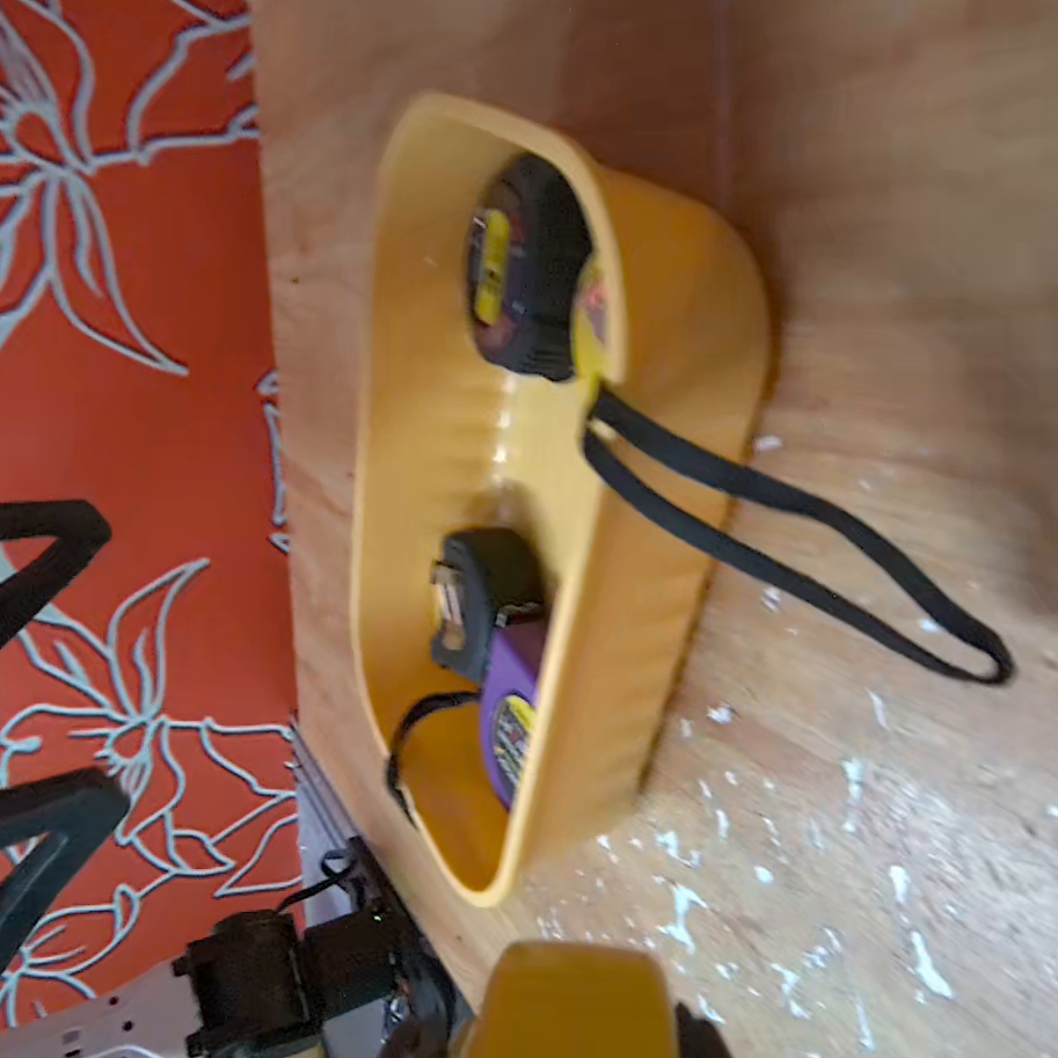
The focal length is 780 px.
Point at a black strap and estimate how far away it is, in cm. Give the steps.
Pixel: (699, 464)
Edges: (582, 432), (1010, 653)
Apparent span = √((1010 - 582)² + (653 - 432)²) = 482 px
True span ≈ 10.8 cm
Depth = focal length · true span / apparent span = 780 · 10.8 / 482 = 17.5 cm
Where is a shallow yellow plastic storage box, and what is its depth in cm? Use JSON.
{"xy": [467, 454], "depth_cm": 35.3}
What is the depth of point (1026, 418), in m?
0.167
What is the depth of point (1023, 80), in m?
0.158
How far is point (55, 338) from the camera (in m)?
0.637
